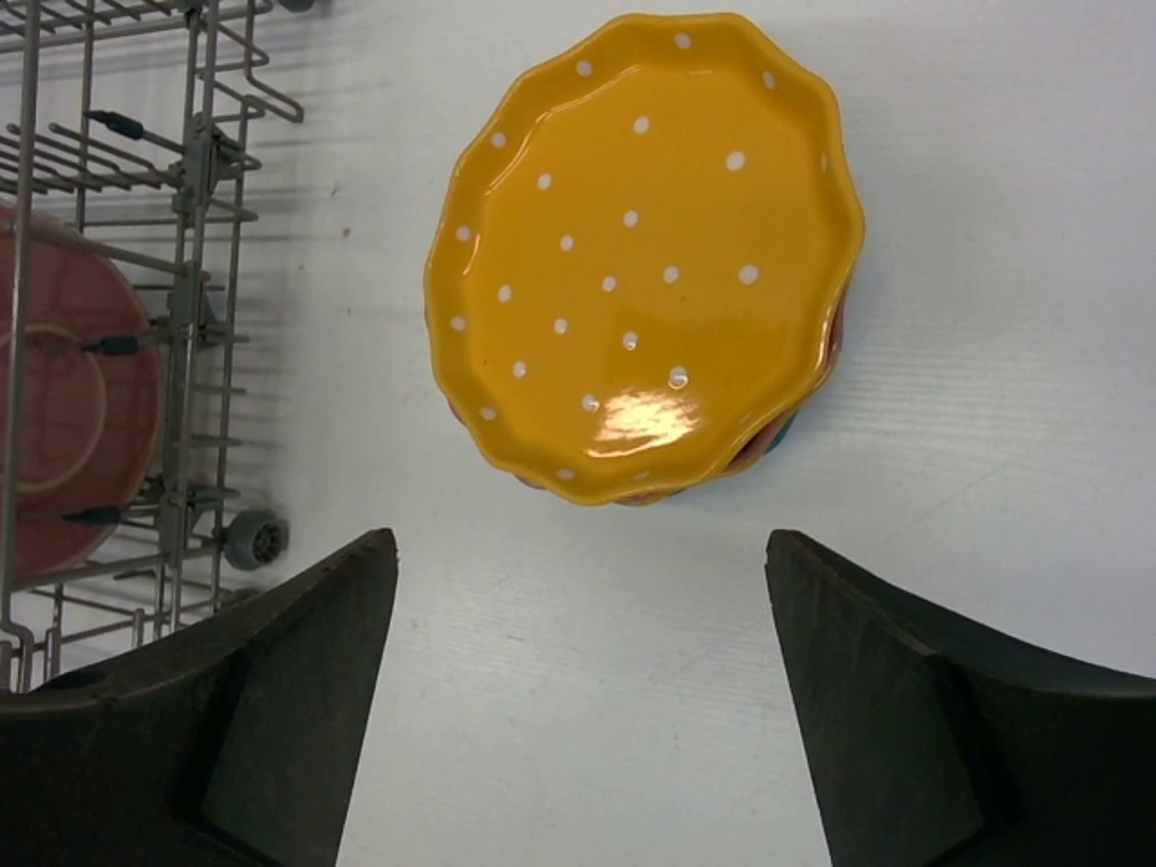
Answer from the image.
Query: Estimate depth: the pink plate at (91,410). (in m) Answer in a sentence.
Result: The estimated depth of the pink plate at (91,410) from the camera is 0.360 m.
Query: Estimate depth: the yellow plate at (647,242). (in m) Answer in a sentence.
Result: The estimated depth of the yellow plate at (647,242) from the camera is 0.284 m.
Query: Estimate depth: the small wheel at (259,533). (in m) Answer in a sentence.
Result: The estimated depth of the small wheel at (259,533) from the camera is 0.408 m.
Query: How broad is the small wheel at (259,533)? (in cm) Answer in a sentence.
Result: Edge to edge, the small wheel at (259,533) spans 3.5 cm.
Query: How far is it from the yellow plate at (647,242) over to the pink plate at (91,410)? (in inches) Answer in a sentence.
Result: A string stretched from the yellow plate at (647,242) to the pink plate at (91,410) would measure 11.6 in.
